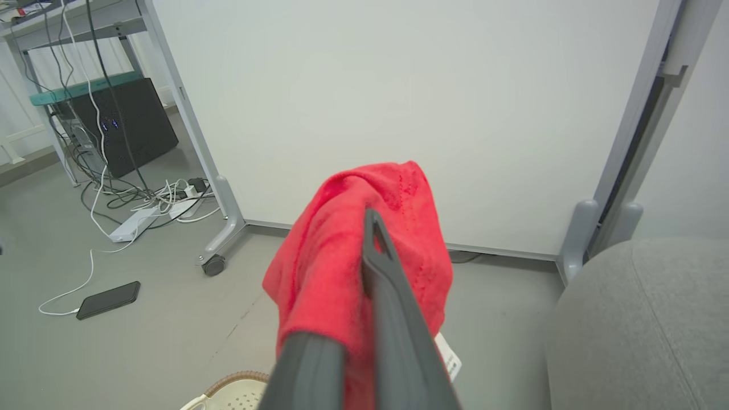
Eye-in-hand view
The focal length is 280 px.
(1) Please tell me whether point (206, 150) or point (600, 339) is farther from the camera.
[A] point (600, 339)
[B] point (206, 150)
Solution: B
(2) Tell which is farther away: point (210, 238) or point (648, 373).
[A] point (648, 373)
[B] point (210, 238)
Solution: B
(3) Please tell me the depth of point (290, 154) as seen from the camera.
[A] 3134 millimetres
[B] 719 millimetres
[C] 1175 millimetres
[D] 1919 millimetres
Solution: B
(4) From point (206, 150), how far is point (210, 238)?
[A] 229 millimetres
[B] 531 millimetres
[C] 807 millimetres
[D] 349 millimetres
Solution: D
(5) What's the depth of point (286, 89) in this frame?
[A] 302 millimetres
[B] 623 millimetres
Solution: B
